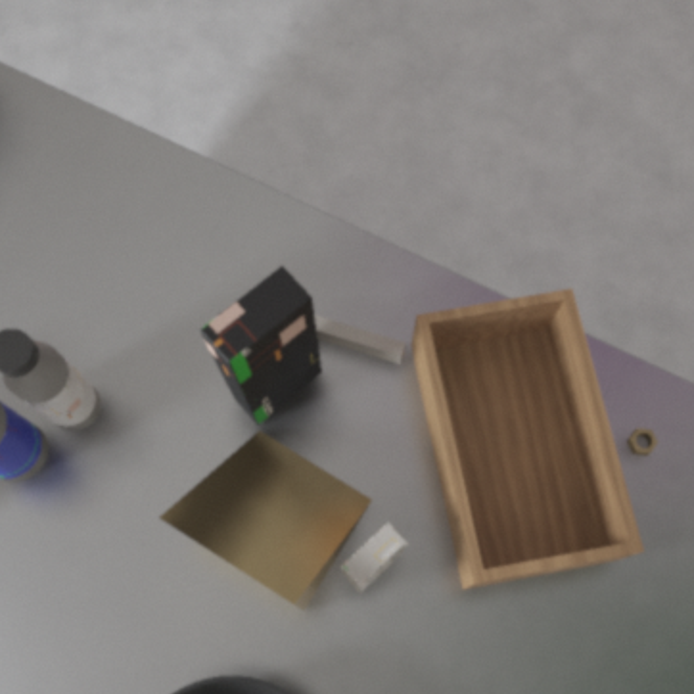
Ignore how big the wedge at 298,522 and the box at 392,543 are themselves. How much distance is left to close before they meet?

about 0.4 inches

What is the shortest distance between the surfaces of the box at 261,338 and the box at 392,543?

about 5.2 inches

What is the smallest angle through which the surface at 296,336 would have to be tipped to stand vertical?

about 0°

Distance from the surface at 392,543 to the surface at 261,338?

about 6.5 inches

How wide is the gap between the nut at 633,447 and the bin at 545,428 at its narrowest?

about 1.3 inches

